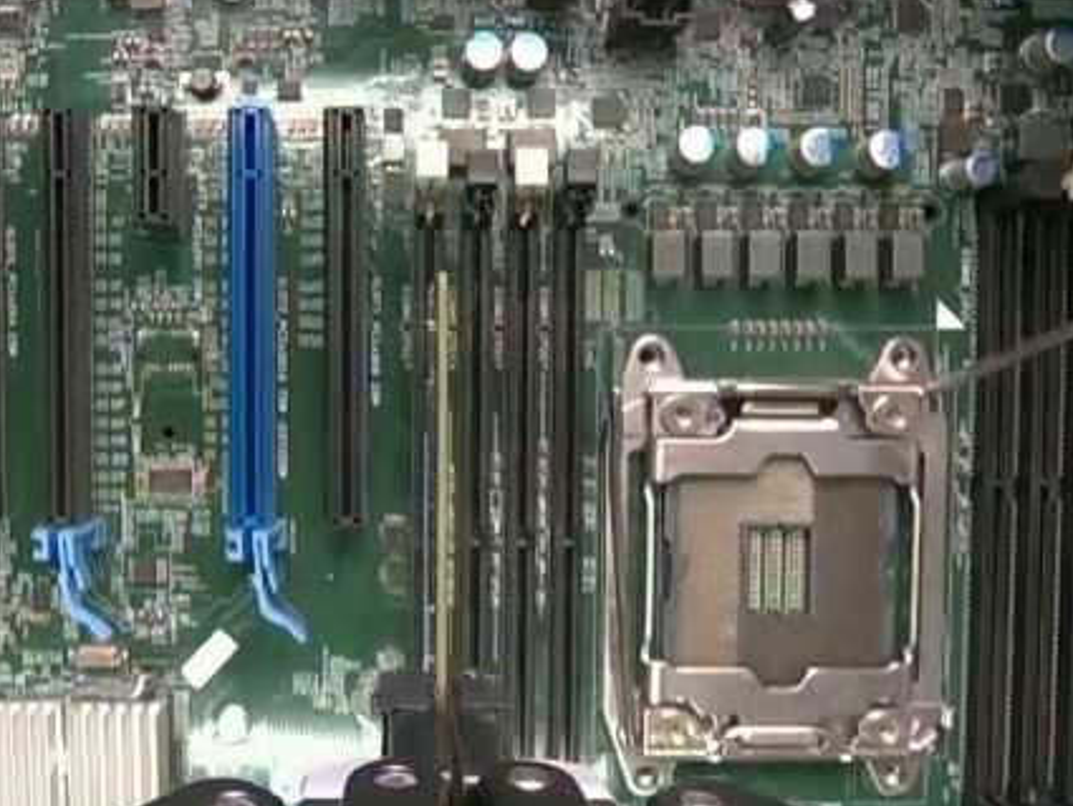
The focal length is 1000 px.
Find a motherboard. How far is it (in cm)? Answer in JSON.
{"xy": [453, 296], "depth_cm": 21.9}
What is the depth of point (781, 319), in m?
0.220
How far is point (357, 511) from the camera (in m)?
0.216
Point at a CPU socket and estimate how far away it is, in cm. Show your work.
Location: (778, 511)
Edge pixels: (777, 382), (777, 761)
Apparent size = 761 - 382 = 379 px
True size ≈ 8.4 cm
Distance from the camera = focal length · true size / apparent size = 1000 · 8.4 / 379 = 22.2 cm
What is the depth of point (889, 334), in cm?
22.1
